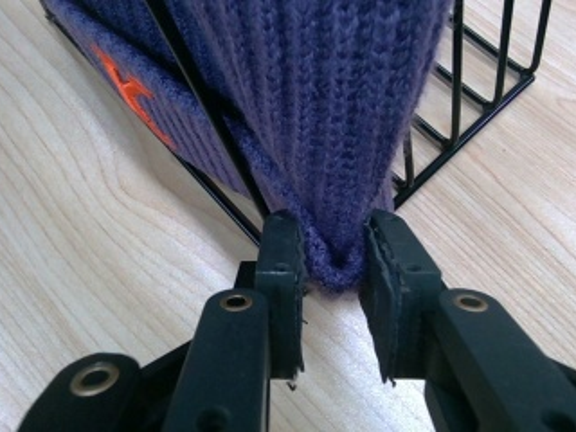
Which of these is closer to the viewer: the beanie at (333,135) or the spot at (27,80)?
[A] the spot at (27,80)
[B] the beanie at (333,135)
B
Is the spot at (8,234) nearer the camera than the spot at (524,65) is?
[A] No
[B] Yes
B
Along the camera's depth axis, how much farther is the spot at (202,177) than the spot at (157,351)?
2.4 cm.
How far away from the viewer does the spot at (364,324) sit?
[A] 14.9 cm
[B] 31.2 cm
A
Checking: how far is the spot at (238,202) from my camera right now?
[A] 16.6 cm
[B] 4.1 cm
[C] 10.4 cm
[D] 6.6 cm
A
